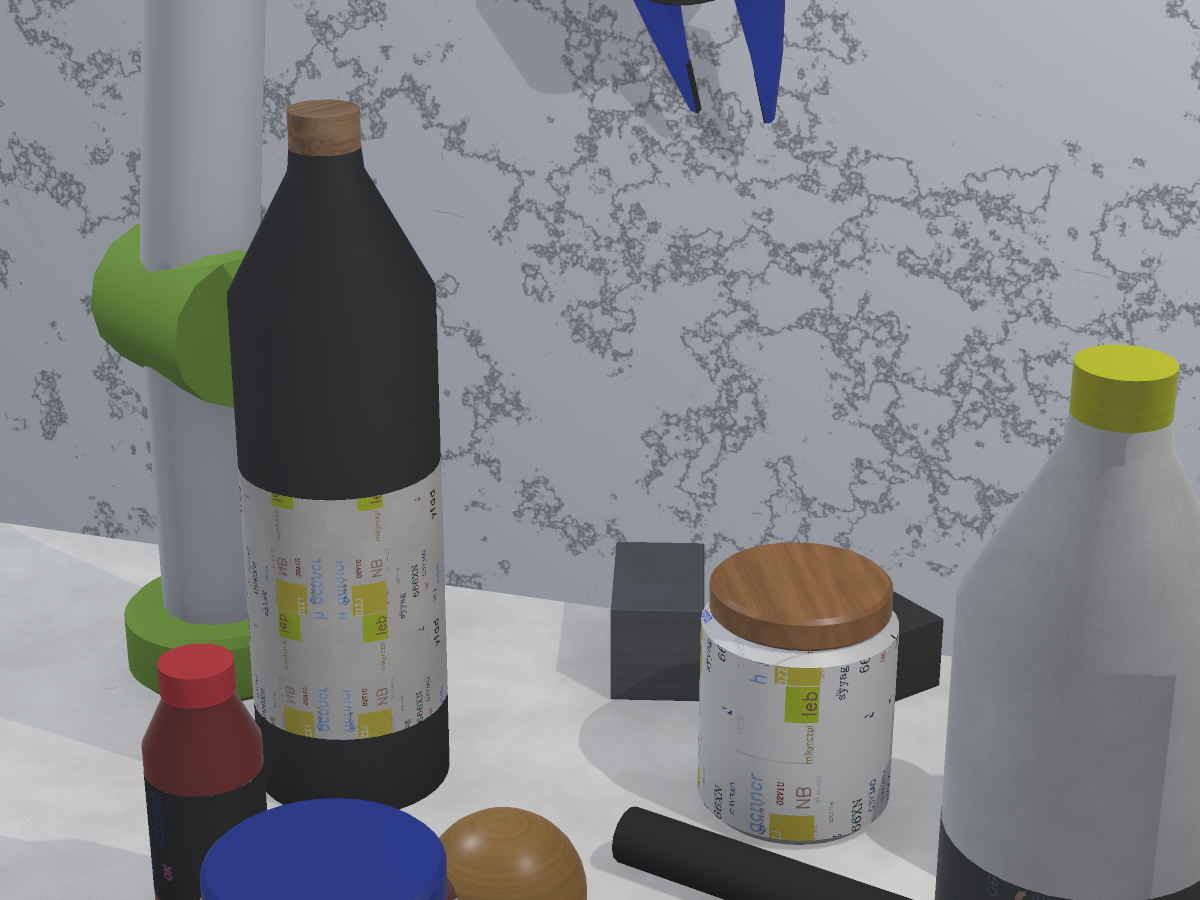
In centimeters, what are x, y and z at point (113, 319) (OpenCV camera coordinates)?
(-22.8, -6.1, 105.7)

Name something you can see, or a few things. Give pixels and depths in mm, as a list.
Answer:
- bottle [198, 765]: 886 mm

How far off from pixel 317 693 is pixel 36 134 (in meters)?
0.595

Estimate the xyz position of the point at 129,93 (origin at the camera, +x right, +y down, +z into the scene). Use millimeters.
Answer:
(-292, -222, 1403)

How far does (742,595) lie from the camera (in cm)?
96.2

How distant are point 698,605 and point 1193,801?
1.433 feet

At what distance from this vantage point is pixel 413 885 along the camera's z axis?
2.388ft

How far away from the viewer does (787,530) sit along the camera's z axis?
54.41 inches

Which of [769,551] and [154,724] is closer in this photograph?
[154,724]

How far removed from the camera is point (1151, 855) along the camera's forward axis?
2.202 feet

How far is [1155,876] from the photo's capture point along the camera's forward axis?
0.675 metres

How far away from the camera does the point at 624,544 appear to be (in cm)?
114.9

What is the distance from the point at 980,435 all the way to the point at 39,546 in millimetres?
543

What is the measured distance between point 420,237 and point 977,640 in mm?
767

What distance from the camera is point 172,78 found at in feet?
3.292

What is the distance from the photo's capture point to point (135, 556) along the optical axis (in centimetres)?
125.1

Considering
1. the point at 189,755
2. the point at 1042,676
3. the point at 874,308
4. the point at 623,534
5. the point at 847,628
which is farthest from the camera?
the point at 623,534

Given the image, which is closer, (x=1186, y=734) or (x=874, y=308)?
(x=1186, y=734)
